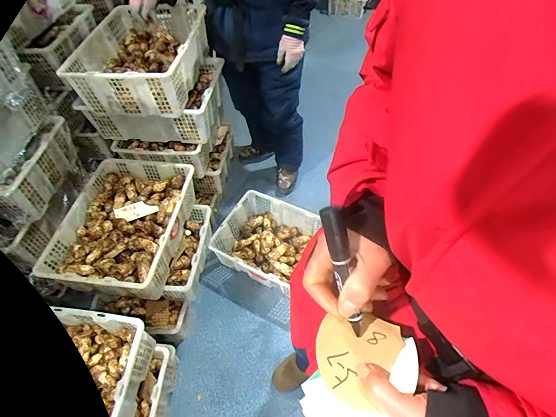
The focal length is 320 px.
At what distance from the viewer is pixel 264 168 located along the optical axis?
168.0 cm

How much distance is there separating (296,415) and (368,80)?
1075 millimetres

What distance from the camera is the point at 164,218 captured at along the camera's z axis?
1069 millimetres

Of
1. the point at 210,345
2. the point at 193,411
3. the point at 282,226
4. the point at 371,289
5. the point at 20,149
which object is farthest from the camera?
the point at 282,226

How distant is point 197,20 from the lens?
40.97 inches

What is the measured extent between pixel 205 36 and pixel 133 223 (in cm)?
69.0

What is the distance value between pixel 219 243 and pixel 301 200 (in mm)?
469

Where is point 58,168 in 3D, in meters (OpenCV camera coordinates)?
(-0.735, -0.135, 1.080)

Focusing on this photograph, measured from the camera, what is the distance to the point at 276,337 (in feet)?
4.01

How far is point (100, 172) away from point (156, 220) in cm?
28.2

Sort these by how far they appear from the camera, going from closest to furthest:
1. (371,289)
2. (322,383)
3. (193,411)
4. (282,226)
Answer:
(371,289) → (322,383) → (193,411) → (282,226)

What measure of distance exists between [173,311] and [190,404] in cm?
31.0

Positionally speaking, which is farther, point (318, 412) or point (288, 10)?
point (288, 10)

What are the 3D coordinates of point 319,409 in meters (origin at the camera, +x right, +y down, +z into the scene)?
(0.038, 0.183, 0.294)

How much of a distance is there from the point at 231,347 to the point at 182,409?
0.25 m

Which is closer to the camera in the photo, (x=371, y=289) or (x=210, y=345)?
(x=371, y=289)

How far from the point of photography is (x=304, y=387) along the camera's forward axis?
0.31 meters

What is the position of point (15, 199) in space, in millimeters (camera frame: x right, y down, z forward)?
(-761, -25, 934)

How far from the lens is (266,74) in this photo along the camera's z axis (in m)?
1.22

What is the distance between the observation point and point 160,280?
3.287 ft

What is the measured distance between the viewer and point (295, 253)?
1369mm

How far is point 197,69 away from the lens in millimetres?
1125
